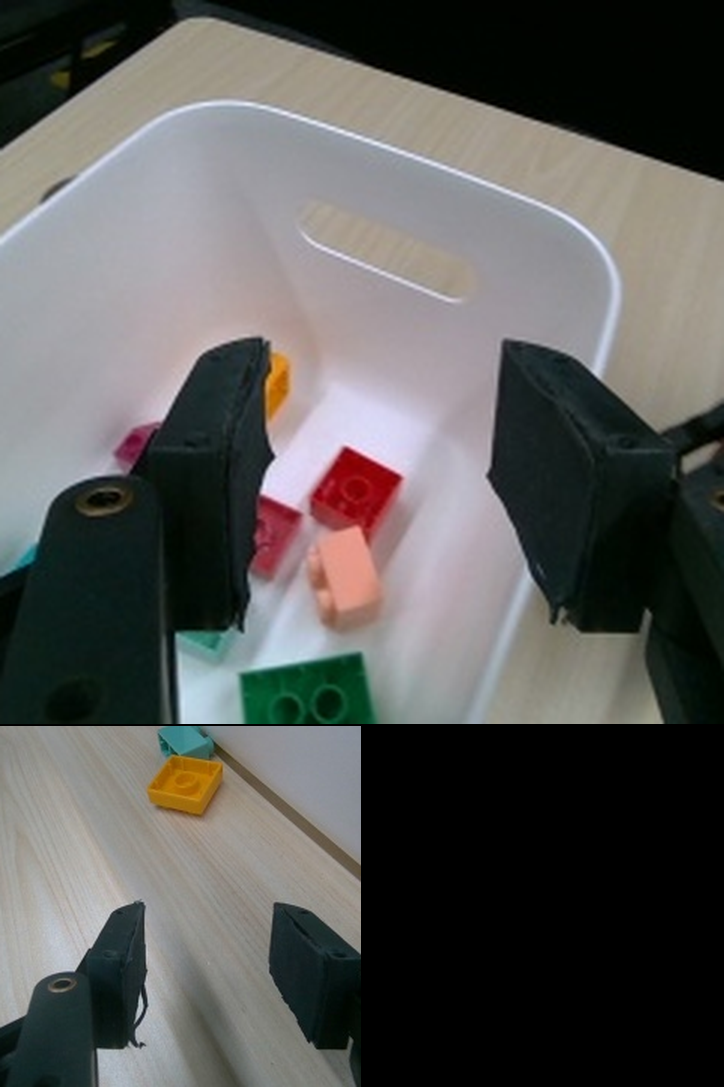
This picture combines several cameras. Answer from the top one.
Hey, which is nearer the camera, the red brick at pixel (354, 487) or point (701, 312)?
the red brick at pixel (354, 487)
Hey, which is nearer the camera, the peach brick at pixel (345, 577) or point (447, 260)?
the peach brick at pixel (345, 577)
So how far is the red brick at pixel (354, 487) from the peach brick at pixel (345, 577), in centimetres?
4.6 centimetres
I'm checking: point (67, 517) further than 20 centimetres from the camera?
nope
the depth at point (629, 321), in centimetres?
40.2 centimetres
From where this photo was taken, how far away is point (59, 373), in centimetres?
25.3 centimetres
